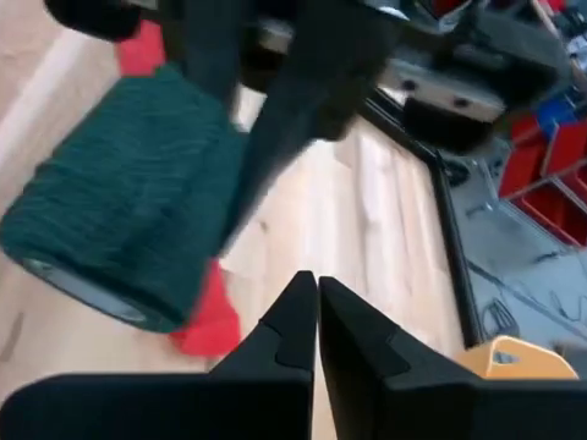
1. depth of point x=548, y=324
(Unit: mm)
2868mm.
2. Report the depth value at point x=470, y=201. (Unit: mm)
2855mm.
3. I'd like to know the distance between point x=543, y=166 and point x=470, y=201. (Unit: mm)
496mm.
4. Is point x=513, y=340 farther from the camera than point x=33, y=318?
Yes.
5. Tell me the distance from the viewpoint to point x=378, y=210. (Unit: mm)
512mm.
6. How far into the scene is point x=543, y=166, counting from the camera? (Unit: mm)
2677mm.
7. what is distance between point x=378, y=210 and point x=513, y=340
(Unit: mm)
226mm.
